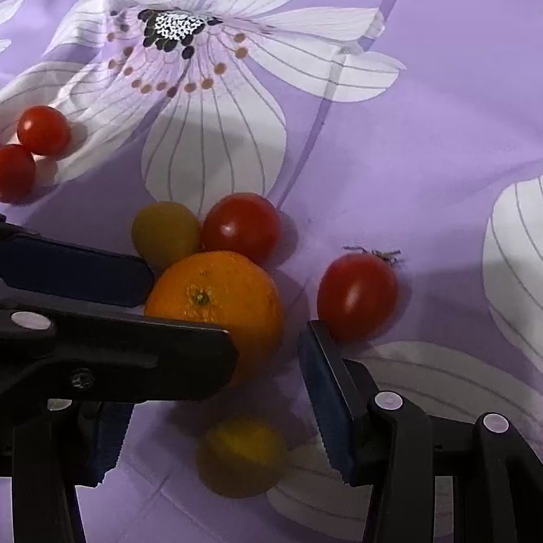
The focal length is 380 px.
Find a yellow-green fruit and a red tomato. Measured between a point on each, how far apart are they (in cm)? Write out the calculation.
Yellow-green fruit: at (164, 227), depth ≈ 13.2 cm
Red tomato: at (243, 224), depth ≈ 12.8 cm
Offset in the image plane ≈ 2.7 cm
Depth offset = 13.2 − 12.8 = 0.4 cm
Straight-line distance = √(offset in the image plane² + depth offset²) = √(2.7² + 0.4²) = 2.7 cm
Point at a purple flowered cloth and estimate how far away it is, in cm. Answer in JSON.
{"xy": [410, 30], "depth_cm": 20.7}
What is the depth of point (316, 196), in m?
0.153
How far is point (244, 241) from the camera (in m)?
0.127
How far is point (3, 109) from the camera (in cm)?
16.9
